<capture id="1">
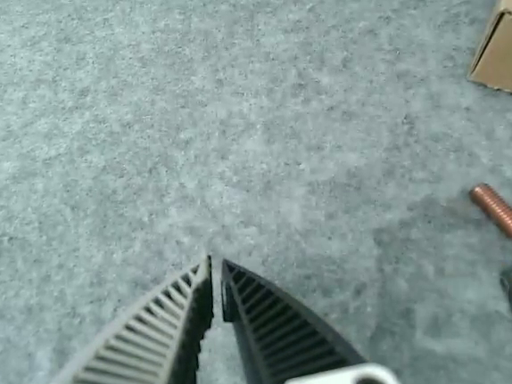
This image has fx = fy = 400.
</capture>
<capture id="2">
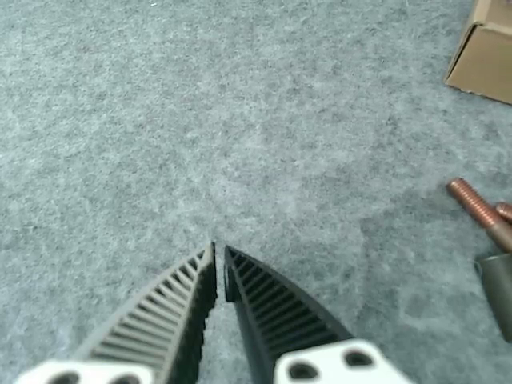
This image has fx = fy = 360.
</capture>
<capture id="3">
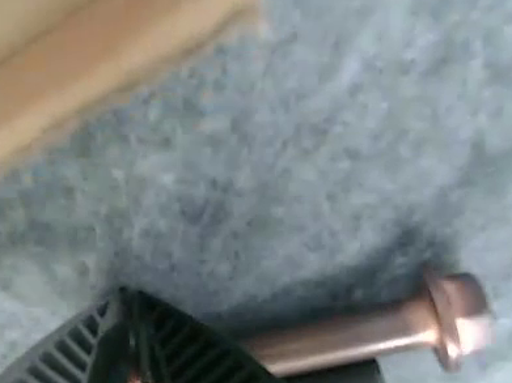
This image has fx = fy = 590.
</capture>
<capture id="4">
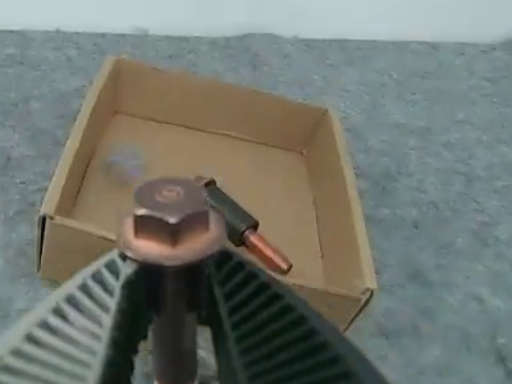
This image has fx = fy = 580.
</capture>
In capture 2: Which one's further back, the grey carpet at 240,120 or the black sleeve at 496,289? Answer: the grey carpet
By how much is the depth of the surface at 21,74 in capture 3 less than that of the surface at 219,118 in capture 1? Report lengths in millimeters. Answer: 125 mm
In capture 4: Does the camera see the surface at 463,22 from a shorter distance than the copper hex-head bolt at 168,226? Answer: no
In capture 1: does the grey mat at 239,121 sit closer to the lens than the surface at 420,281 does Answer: no
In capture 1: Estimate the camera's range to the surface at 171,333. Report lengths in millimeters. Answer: 90 mm
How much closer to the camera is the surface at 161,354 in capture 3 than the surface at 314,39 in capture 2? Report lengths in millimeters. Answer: 118 mm
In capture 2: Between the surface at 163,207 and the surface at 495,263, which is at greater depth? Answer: the surface at 163,207
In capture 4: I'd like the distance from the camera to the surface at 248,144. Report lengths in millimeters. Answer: 380 mm
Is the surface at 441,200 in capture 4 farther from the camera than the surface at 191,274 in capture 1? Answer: yes
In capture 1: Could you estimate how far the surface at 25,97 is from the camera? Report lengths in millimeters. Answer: 221 mm
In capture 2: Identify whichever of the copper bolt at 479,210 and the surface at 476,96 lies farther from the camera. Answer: the surface at 476,96
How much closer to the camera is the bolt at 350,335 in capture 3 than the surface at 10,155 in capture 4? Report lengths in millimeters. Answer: 207 mm
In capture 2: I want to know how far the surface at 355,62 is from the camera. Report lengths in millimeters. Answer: 210 mm
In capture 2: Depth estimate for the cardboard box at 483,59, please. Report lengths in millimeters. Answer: 187 mm
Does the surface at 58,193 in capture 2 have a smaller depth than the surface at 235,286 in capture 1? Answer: no
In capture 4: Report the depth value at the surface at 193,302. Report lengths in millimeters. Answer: 111 mm
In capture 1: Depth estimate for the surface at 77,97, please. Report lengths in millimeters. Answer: 217 mm
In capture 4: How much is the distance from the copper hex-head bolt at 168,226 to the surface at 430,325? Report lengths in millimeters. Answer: 240 mm
